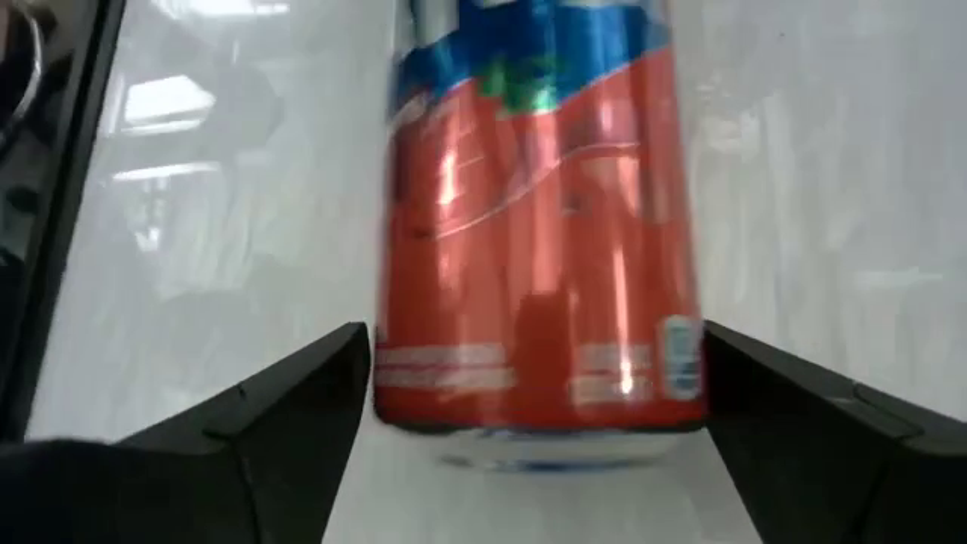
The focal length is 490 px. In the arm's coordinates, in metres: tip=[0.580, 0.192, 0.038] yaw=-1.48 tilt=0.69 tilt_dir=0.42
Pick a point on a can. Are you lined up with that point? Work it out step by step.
Can: pixel (538, 227)
Spot straight below the gripper: (530, 355)
Gap right in the picture ≈ 0.007 m
Gap up in the picture ≈ 0.015 m
Picture right, in the arm's axes = (cos(yaw), sin(yaw)) = (cos(-1.48), sin(-1.48)) = (0.091, -0.996)
Picture up, in the arm's axes = (-sin(yaw), cos(yaw)) = (0.996, 0.091)
Move = gap right × picture right + gap up × picture up = 0.007 × (0.091, -0.996) + 0.015 × (0.996, 0.091) = (0.016, -0.006) m
Target = tip + move = (0.580, 0.192) + (0.016, -0.006) = (0.596, 0.186) m
Distance to move = √(0.016² + (-0.006)²) = 0.017 m
Lined up (within 0.02 m)? 0.017 < 0.02, so yes
